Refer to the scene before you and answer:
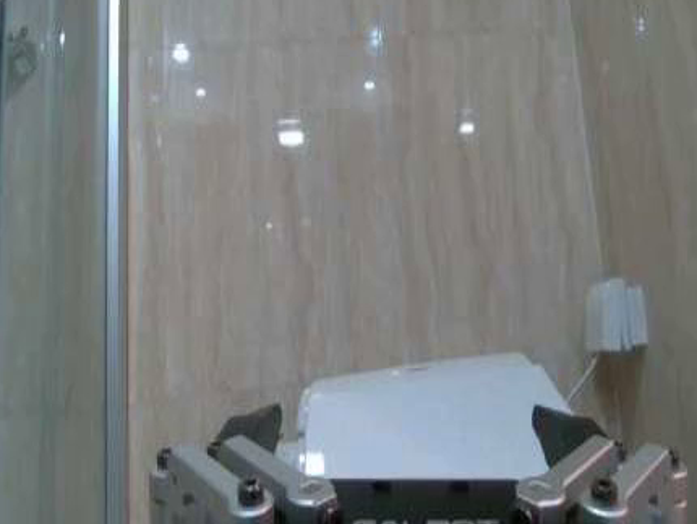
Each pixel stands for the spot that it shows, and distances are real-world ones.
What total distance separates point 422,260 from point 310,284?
267 mm

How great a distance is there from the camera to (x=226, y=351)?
119.7 cm

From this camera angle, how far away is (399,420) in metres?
0.775

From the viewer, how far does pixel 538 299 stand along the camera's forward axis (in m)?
1.241

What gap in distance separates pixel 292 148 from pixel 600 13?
76.4cm

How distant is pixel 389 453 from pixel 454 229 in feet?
2.117

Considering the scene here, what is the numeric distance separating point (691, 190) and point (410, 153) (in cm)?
60.4

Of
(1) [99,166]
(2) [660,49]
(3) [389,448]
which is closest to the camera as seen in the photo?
(3) [389,448]

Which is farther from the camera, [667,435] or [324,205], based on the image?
[324,205]

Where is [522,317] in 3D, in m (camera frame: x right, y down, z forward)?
(0.412, 0.097, 1.235)

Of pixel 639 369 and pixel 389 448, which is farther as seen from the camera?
pixel 639 369

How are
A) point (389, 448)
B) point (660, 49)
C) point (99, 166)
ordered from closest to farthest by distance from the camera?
point (389, 448)
point (660, 49)
point (99, 166)

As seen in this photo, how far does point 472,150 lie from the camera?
1286mm

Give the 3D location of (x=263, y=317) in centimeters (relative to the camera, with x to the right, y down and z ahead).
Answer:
(-19.4, 9.2, 121.3)

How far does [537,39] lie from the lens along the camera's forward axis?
1.324 m

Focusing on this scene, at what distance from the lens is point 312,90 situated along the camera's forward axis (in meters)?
1.293

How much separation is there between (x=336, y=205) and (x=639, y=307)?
0.691m

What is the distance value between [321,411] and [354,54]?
740 millimetres

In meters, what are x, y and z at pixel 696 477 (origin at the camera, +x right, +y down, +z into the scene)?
(0.621, 0.290, 0.910)

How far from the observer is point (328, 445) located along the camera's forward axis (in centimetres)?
74.8

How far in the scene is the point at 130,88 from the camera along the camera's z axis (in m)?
1.276

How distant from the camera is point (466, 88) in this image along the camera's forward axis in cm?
130.5
